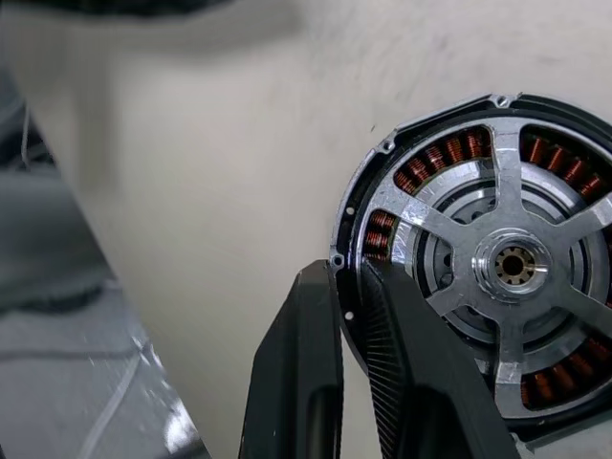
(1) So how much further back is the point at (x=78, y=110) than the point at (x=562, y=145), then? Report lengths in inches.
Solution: 2.8
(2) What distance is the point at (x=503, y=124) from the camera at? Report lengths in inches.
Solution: 3.8
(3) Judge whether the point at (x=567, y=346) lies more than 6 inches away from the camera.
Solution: no
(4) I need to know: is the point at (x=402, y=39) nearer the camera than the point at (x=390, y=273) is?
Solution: no
